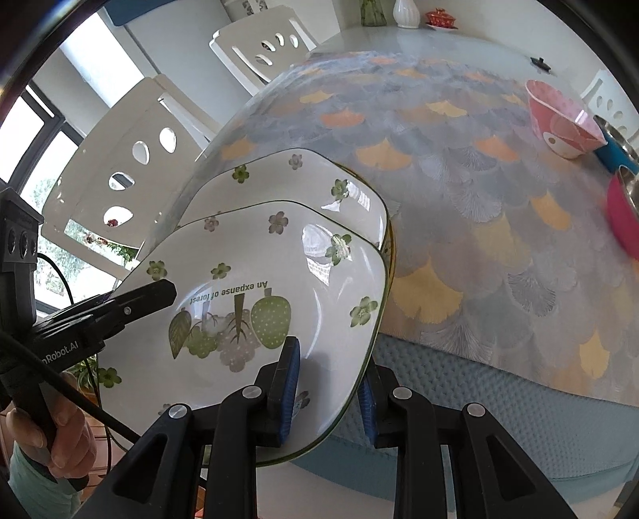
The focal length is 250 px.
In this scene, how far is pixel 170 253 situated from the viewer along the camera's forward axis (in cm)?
16.8

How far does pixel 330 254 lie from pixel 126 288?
6.04 inches

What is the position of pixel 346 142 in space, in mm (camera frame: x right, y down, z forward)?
(27, -153, 237)

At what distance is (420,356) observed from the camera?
152 millimetres

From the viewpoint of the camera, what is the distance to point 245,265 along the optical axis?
169 millimetres

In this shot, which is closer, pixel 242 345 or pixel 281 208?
pixel 242 345

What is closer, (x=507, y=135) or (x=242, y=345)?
(x=242, y=345)

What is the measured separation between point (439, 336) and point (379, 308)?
0.078 m

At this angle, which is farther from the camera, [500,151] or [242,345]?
[500,151]

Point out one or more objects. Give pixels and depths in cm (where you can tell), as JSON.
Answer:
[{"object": "pink patterned bowl", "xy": [559, 119]}, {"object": "fan-patterned cloth", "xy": [459, 179], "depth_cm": 19.0}, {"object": "blue mat", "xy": [479, 395], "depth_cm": 13.2}, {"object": "blue bowl", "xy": [616, 149]}, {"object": "magenta bowl", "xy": [623, 215]}]

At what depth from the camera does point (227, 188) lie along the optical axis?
19.6 cm

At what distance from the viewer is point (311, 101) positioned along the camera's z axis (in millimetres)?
289

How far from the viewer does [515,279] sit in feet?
0.490

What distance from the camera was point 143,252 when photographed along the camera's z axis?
0.266 metres

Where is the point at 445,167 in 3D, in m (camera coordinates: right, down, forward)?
(0.121, -0.113, 0.198)

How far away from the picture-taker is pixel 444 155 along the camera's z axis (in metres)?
0.203

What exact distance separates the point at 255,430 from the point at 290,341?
5.1 centimetres

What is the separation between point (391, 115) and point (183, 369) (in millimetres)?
331
